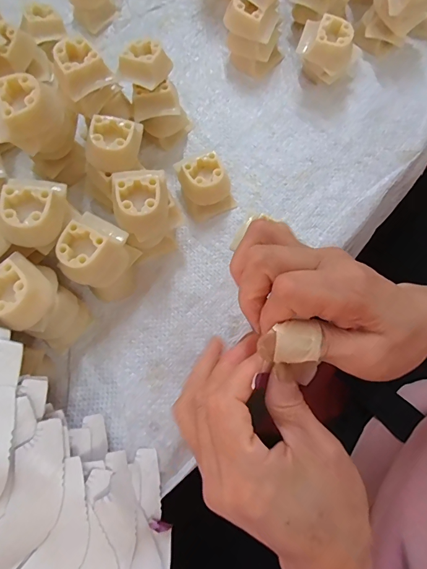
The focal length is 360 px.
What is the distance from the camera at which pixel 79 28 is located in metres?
0.375

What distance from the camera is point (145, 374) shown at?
272 millimetres

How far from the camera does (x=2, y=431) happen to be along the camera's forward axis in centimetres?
21.1

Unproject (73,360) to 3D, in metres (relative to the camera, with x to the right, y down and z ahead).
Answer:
(-0.108, 0.059, 0.279)

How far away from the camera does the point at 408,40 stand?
348 mm

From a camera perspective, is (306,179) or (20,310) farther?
(306,179)

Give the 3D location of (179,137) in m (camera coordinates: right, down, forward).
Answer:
(-0.031, -0.133, 0.326)

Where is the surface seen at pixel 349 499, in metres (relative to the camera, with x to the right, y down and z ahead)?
(0.063, 0.100, 0.166)

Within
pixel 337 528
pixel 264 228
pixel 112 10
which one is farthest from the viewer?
pixel 112 10

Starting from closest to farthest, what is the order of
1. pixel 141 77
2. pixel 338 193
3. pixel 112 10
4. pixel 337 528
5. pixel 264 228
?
1. pixel 337 528
2. pixel 264 228
3. pixel 141 77
4. pixel 338 193
5. pixel 112 10

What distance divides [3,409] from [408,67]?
434 millimetres

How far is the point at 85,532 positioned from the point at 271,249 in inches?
8.42

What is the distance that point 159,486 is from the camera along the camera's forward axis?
0.253 meters

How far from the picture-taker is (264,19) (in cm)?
31.1

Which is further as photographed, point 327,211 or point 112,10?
point 112,10

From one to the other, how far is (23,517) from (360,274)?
245 millimetres

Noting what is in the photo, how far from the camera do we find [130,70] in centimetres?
28.1

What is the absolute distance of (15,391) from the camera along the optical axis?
0.711 feet

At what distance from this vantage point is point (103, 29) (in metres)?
0.368

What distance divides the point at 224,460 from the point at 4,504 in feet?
0.510

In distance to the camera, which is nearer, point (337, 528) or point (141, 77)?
point (337, 528)

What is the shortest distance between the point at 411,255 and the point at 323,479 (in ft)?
1.452
